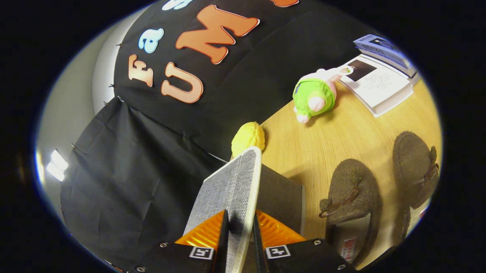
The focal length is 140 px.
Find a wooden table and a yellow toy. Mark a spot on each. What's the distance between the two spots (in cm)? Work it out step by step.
Wooden table: pixel (304, 143), depth ≈ 36.3 cm
Yellow toy: pixel (248, 138), depth ≈ 51.0 cm
Offset across the image ≈ 15.4 cm
Depth offset = 51.0 - 36.3 = 14.7 cm
Straight-line distance = √(offset across the image² + depth offset²) = √(15.4² + 14.7²) = 21.3 cm
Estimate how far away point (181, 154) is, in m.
1.003
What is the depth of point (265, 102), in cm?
69.7
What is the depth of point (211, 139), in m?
1.074
